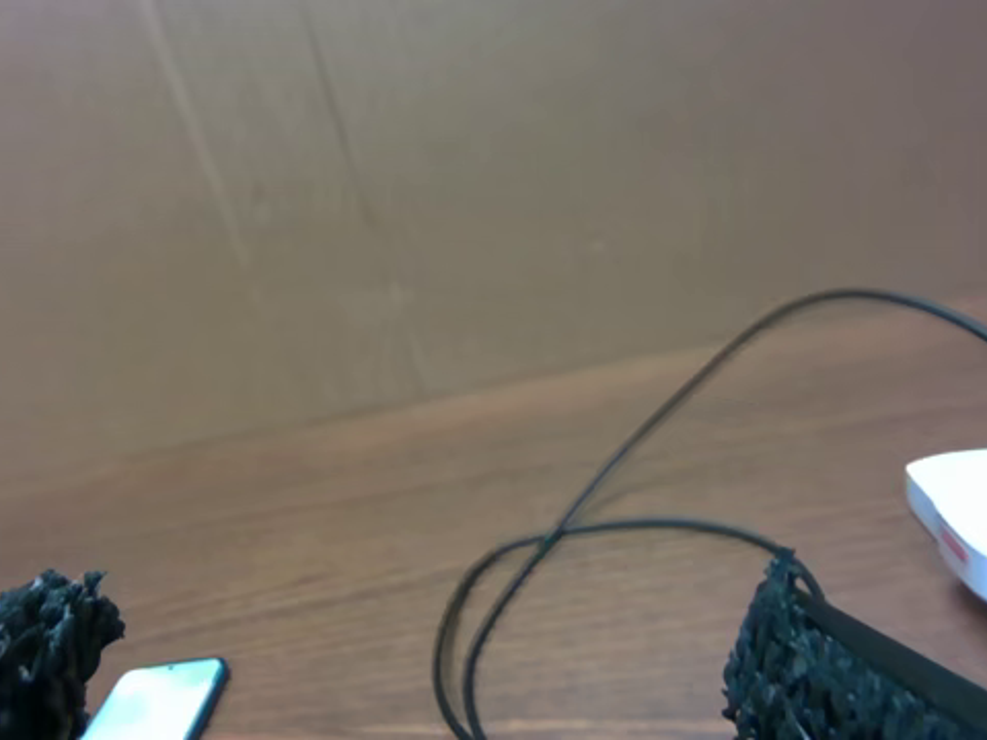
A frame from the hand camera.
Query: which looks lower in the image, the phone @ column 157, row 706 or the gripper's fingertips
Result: The phone @ column 157, row 706.
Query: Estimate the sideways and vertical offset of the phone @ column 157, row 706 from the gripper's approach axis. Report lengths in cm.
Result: Left by 15.2cm / down by 26.0cm.
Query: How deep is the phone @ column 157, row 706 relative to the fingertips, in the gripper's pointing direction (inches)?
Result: 7.4in.
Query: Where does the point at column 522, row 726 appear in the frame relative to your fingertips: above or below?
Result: Below.
